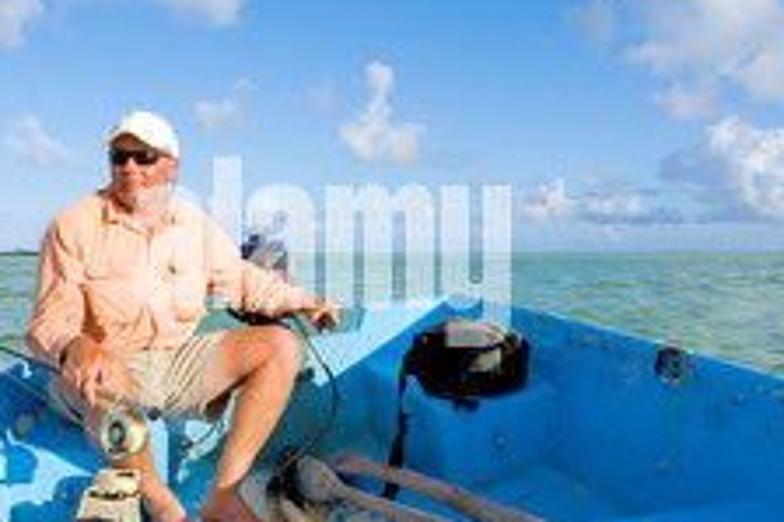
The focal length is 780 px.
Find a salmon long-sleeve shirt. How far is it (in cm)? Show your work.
Position in the image: (141, 278)
Edges: (40, 285), (299, 289)
Apparent size = √((299 - 40)² + (289 - 285)²) = 259 px
Physical size ≈ 72.0 cm
Distance from the camera = focal length × physical size / apparent size = 780 × 72.0 / 259 = 216.8 cm
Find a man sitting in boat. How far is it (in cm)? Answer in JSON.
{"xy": [152, 324], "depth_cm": 220.4}
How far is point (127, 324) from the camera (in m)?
2.18
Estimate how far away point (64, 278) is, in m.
2.08
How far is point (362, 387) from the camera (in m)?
2.97
